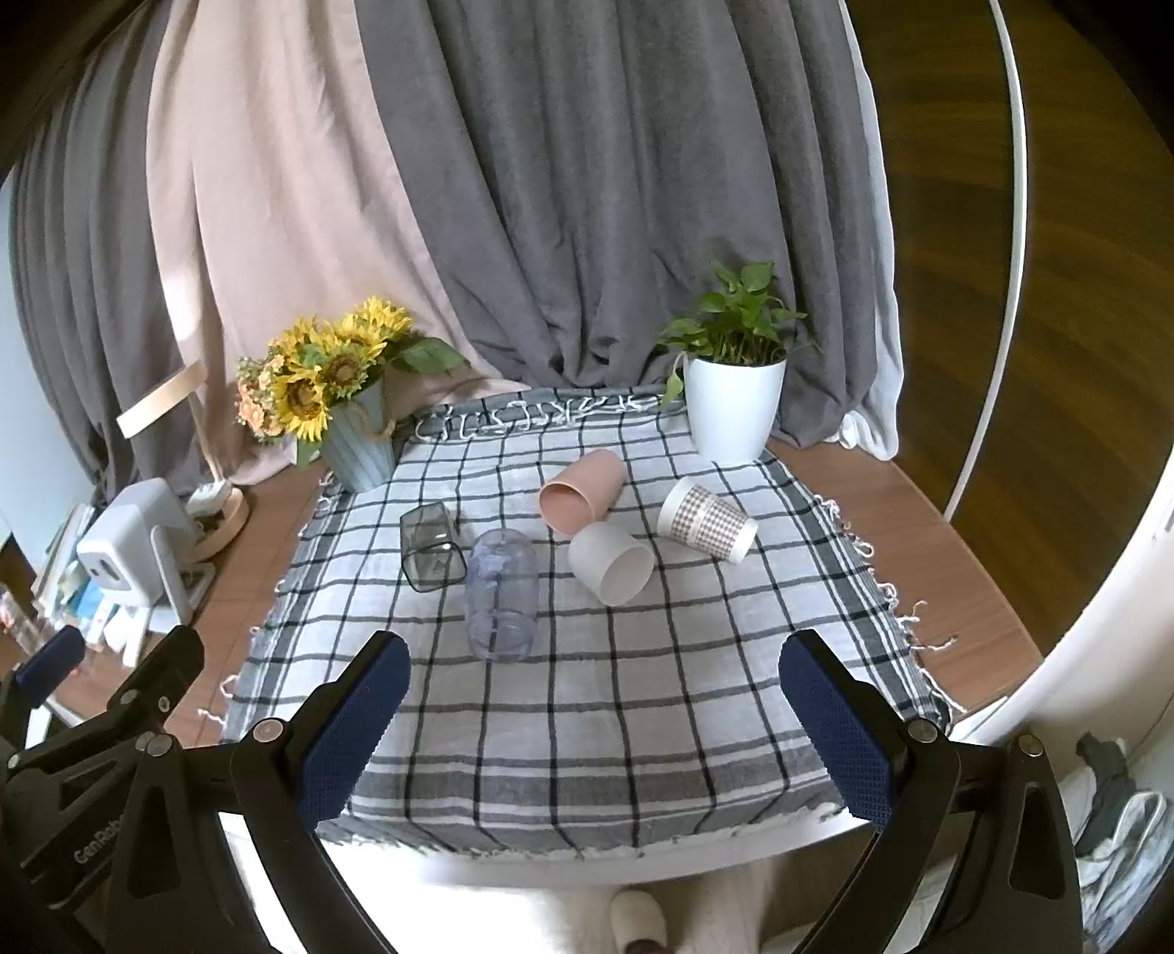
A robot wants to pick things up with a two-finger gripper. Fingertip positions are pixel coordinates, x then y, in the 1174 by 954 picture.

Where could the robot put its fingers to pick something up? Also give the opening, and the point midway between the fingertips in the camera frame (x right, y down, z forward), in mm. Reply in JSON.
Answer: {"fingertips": [[459, 592], [548, 585]], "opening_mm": 86, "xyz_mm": [-84, 79, 410]}

